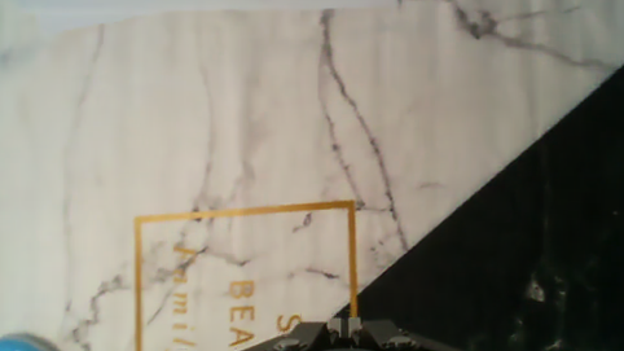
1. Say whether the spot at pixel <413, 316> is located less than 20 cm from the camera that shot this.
nope
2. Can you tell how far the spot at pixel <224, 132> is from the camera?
45.3 cm
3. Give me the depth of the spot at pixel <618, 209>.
38.4 cm
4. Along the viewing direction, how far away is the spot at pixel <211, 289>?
45.5 cm
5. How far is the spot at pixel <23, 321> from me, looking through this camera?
49.4 cm
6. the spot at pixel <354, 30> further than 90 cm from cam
nope
